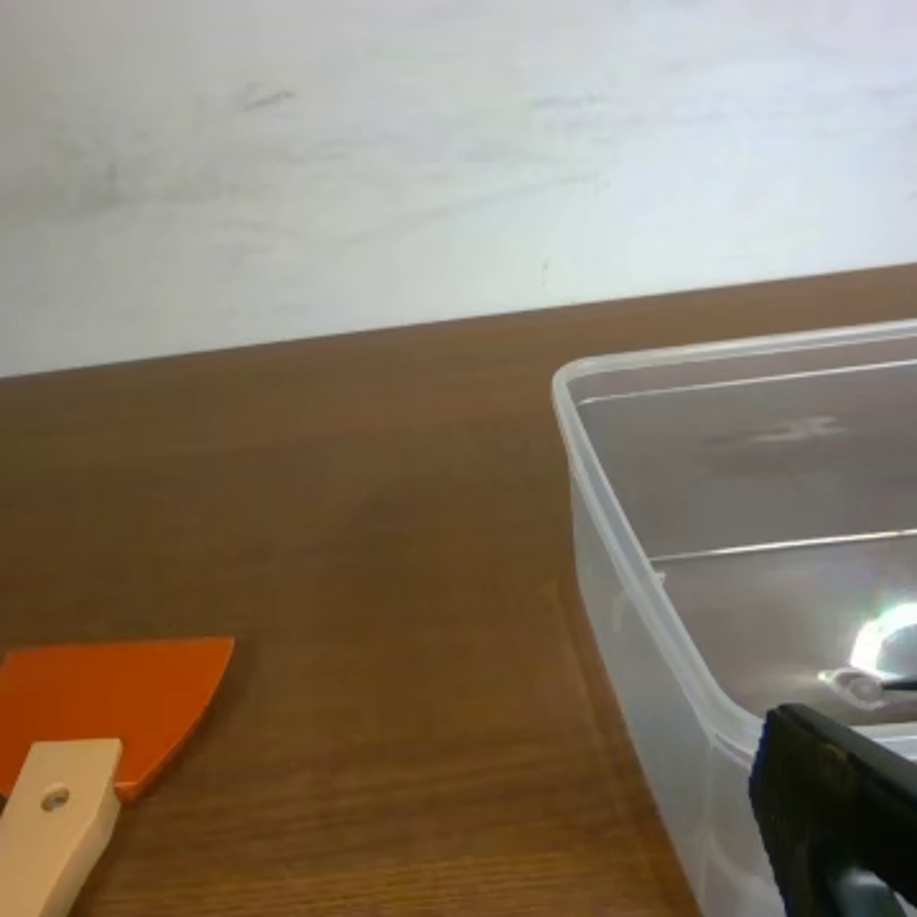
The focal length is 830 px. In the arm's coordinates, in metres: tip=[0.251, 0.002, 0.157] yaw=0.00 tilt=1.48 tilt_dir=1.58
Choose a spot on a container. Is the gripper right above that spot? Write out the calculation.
Container: at (880, 495)
Where the gripper would land: below the image
Gap right in the image ~ 0.204 m
Gap up in the image ~ 0.229 m
Image right, in the arm's axes = (cos(yaw), sin(yaw)) = (cos(0.00), sin(0.00)) = (1.000, 0.000)
Image up, in the arm's axes = (-sin(yaw), cos(yaw)) = (0.000, 1.000)
Move = gap right * image right + gap up * image up = 0.204 * (1.000, 0.000) + 0.229 * (0.000, 1.000) = (0.204, 0.229) m
Goal = tip + move = (0.251, 0.002) + (0.204, 0.229) = (0.455, 0.231) m
Length of the move = sqrt(0.204**2 + 0.229**2) = 0.307 m
Lined up (within 0.02 m)? 0.307 >= 0.02, so no
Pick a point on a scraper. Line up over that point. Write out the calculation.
Scraper: at (98, 704)
Where the gripper would land: below the image
Gap right in the image ~ -0.120 m
Gap up in the image ~ 0.155 m
Image right, in the arm's axes = (cos(yaw), sin(yaw)) = (cos(0.00), sin(0.00)) = (1.000, 0.000)
Image up, in the arm's axes = (-sin(yaw), cos(yaw)) = (0.000, 1.000)
Move = gap right * image right + gap up * image up = -0.120 * (1.000, 0.000) + 0.155 * (0.000, 1.000) = (-0.120, 0.155) m
Goal = tip + move = (0.251, 0.002) + (-0.120, 0.155) = (0.131, 0.157) m
Length of the move = sqrt((-0.120)**2 + 0.155**2) = 0.196 m
Lined up before moving (within 0.02 m)? 0.196 >= 0.02, so no
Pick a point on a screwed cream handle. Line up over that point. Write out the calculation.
Screwed cream handle: at (57, 818)
Where the gripper would land: below the image
Gap right in the image ~ -0.119 m
Gap up in the image ~ 0.105 m
Image right, in the arm's axes = (cos(yaw), sin(yaw)) = (cos(0.00), sin(0.00)) = (1.000, 0.000)
Image up, in the arm's axes = (-sin(yaw), cos(yaw)) = (0.000, 1.000)
Move = gap right * image right + gap up * image up = -0.119 * (1.000, 0.000) + 0.105 * (0.000, 1.000) = (-0.119, 0.105) m
Goal = tip + move = (0.251, 0.002) + (-0.119, 0.105) = (0.132, 0.107) m
Length of the move = sqrt((-0.119)**2 + 0.105**2) = 0.159 m
Lined up before moving (within 0.02 m)? 0.159 >= 0.02, so no
